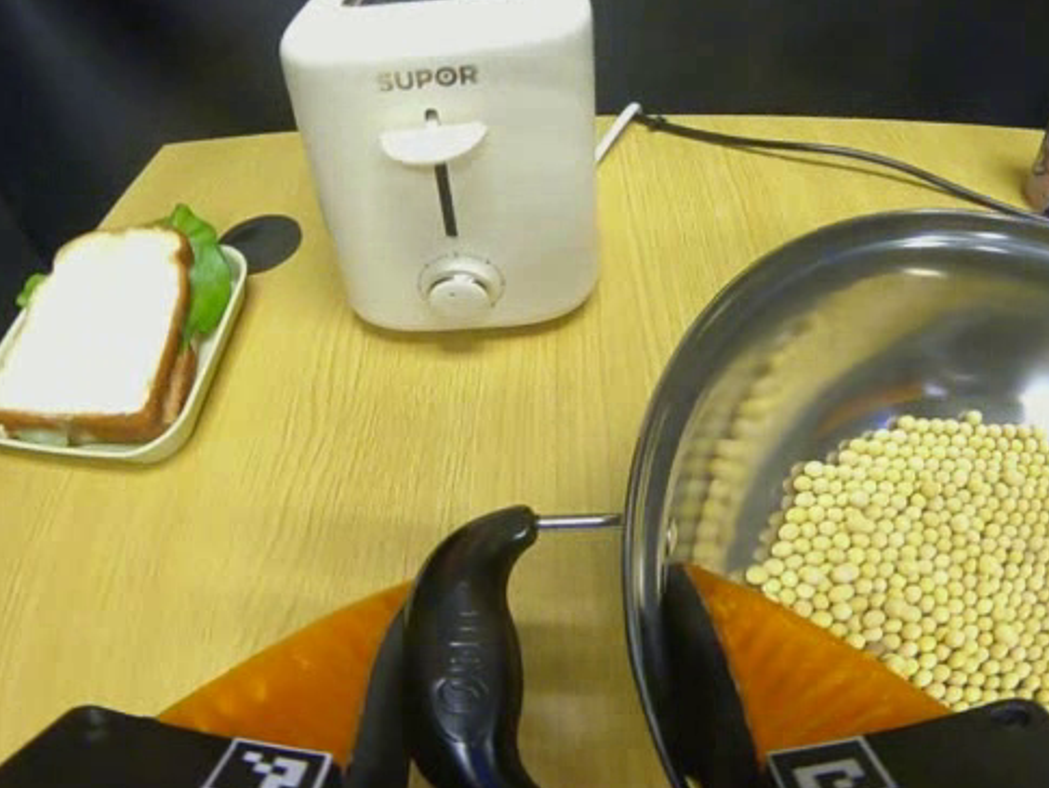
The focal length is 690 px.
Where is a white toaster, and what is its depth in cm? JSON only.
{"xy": [435, 50], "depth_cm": 21.2}
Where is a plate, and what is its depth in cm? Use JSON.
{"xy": [204, 349], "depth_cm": 28.1}
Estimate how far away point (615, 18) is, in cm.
50.4
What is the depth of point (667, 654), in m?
0.109
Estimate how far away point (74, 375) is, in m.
0.237
